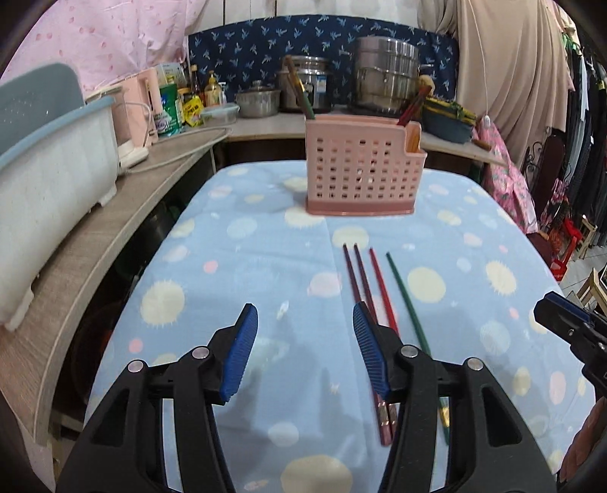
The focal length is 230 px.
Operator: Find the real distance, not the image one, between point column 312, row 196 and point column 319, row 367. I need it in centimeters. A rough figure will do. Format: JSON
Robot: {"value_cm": 24}
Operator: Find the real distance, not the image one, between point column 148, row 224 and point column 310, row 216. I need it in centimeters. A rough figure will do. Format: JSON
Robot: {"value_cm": 41}
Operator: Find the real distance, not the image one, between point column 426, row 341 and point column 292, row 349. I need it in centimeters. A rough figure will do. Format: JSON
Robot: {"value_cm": 13}
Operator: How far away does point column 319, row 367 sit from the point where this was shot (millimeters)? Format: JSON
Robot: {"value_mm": 188}
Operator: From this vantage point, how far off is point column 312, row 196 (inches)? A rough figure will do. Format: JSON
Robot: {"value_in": 14}
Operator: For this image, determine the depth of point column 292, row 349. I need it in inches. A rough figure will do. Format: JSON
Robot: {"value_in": 8}
